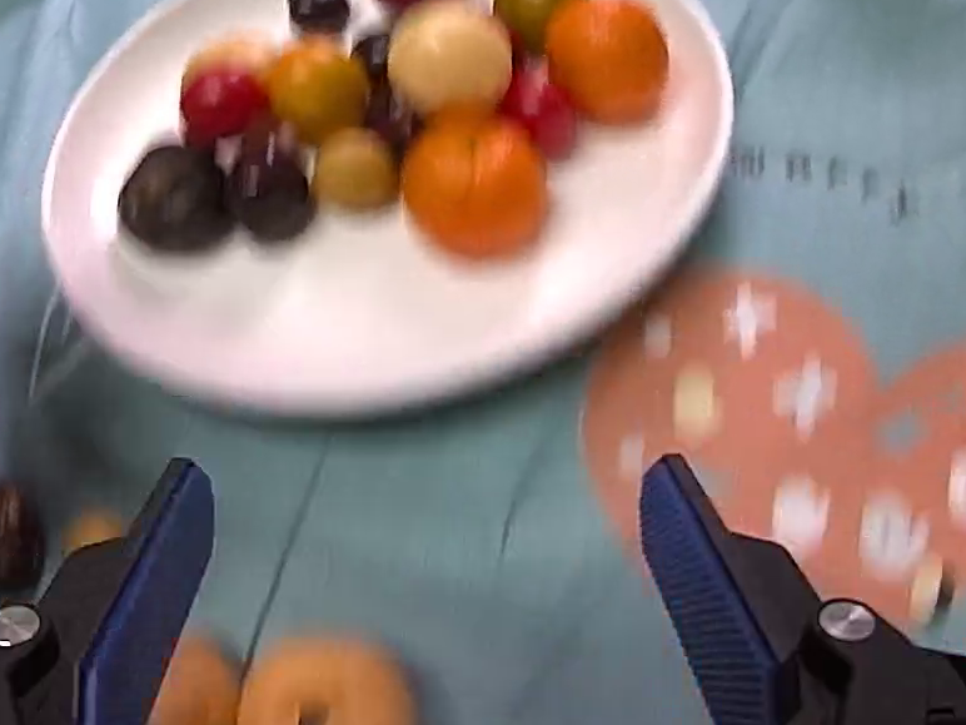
After a horizontal mirror of the image, is the smooth tan round fruit at pixel <452, 56> found to the left or right of the dark wrinkled fruit at pixel <174, 193>?
Answer:
left
Is more or less of the dark wrinkled fruit at pixel <174, 193> found on the photo's right half than on its left half?
Answer:
less
